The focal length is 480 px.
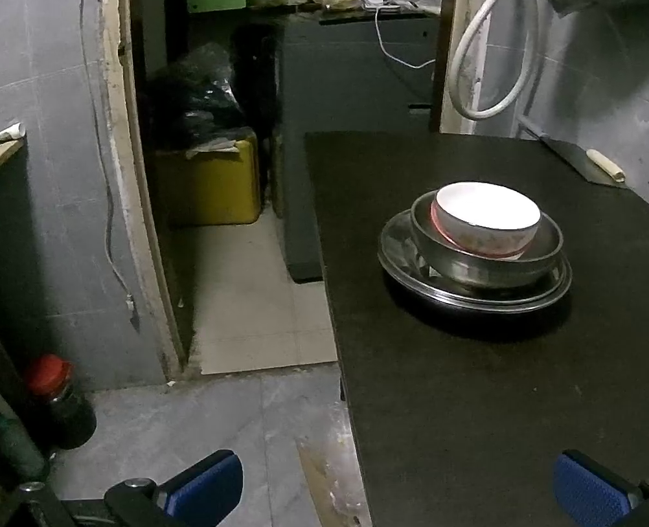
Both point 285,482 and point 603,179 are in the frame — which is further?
point 285,482

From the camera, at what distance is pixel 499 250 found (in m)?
0.35

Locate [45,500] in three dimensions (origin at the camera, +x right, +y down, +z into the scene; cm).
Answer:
(-5.8, 4.3, 7.6)

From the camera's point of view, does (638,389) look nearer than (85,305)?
Yes

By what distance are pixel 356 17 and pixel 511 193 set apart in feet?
3.52

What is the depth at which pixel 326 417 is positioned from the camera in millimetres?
1226

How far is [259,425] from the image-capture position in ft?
3.95

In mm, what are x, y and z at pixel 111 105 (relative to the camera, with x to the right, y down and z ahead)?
(-455, -342, 915)

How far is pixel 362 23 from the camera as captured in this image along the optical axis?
123.8 cm

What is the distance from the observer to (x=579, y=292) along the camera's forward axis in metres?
0.40

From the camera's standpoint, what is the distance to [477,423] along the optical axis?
28.2cm

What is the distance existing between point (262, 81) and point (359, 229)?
4.968 ft

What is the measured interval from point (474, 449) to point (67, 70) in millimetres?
1007

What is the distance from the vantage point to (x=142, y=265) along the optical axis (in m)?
1.13

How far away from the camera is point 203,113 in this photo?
5.865ft

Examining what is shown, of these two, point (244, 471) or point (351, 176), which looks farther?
point (244, 471)

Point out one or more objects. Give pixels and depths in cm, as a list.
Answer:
- white bowl (487, 215): 36.2 cm
- hose (458, 58): 81.7 cm
- cleaver (583, 157): 72.0 cm
- steel plate (403, 254): 39.7 cm
- steel bowl (483, 264): 34.4 cm
- black table (522, 410): 28.9 cm

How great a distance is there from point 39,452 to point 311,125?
1174 millimetres
